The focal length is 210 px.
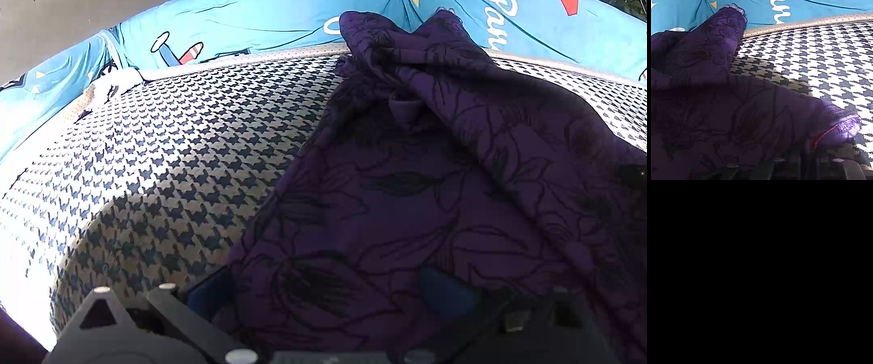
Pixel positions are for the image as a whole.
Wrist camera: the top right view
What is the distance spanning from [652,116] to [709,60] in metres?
0.109

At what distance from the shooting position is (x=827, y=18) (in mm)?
423

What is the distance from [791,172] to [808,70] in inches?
8.15

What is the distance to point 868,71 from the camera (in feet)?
0.794

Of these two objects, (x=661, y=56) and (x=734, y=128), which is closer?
(x=734, y=128)

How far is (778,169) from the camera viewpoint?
9.0 cm

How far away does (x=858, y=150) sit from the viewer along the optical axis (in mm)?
151

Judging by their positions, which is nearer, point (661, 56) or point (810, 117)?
point (810, 117)

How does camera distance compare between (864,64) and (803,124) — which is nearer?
(803,124)

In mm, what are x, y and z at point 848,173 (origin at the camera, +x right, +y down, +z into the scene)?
(33, 34, 75)

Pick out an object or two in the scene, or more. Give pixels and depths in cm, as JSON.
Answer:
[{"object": "purple garment", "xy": [703, 107], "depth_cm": 21.1}]

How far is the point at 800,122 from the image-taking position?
0.566 ft

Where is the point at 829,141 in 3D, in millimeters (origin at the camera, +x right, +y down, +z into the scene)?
(49, 38, 147)

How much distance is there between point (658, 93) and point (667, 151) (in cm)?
8.3

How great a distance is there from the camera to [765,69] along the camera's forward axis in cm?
30.9

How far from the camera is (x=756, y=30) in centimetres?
45.3

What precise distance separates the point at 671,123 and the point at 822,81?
178mm

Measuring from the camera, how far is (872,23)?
37.0 centimetres
